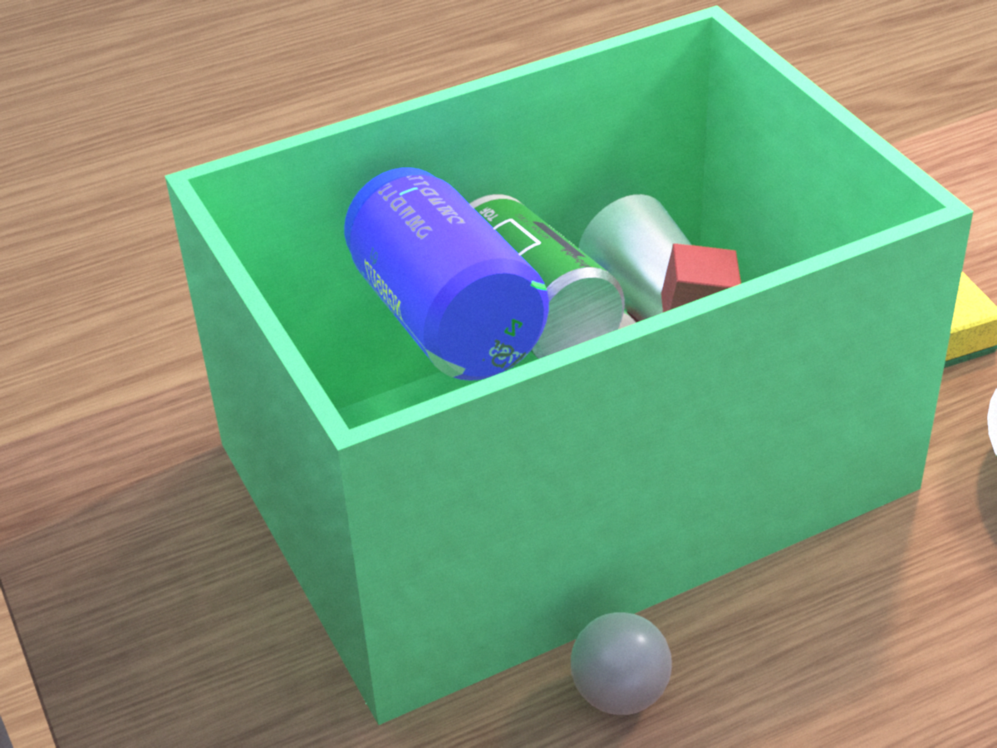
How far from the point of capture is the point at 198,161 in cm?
270.7

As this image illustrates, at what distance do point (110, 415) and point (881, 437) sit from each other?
51.8cm

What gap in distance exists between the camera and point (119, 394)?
2.295 meters

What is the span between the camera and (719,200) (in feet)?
3.770

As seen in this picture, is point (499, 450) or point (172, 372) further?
point (172, 372)

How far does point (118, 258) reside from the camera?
252.2 cm

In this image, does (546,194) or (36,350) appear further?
(36,350)

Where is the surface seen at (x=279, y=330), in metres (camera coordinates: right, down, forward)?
(-0.114, -0.023, 0.858)

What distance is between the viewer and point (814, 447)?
0.974 metres

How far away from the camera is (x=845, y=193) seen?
100.1cm

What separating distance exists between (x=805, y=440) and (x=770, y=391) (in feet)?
0.198

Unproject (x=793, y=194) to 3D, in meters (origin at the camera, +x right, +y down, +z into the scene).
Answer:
(0.189, -0.114, 1.056)

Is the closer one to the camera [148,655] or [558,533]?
[558,533]

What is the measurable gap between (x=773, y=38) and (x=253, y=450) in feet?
6.939

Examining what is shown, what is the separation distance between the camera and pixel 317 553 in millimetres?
928

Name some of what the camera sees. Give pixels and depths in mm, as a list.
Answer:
- jar (445, 274): 901 mm

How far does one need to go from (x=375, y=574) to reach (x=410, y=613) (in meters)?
0.044

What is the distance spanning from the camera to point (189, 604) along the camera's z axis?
101.0cm
